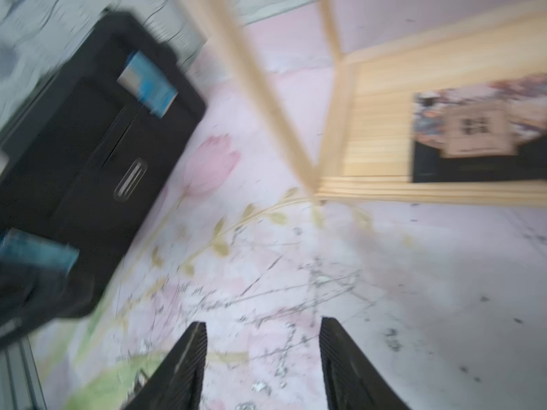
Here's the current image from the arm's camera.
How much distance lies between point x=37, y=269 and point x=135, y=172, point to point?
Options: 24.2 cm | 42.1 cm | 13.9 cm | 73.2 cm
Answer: 24.2 cm
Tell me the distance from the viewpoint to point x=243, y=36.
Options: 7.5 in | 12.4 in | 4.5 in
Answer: 4.5 in
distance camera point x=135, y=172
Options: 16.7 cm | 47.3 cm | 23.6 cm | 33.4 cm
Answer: 33.4 cm
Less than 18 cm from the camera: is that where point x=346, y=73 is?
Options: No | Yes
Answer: No
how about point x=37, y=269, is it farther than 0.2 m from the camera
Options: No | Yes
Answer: No
